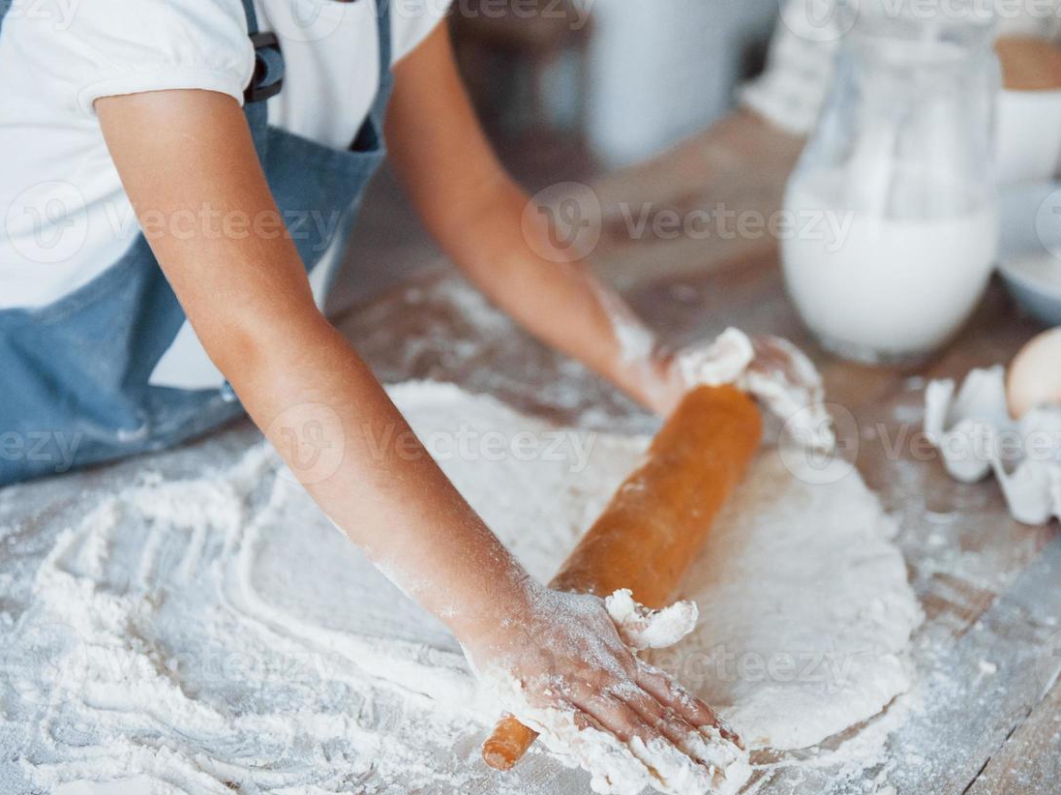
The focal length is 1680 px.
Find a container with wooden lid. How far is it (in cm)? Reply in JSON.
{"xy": [1033, 108], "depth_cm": 127.7}
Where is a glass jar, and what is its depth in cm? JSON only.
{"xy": [897, 188], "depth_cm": 105.3}
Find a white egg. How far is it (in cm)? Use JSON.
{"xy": [1051, 369], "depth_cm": 99.7}
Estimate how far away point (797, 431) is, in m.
1.017
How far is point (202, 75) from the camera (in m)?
0.804
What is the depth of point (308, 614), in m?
0.881
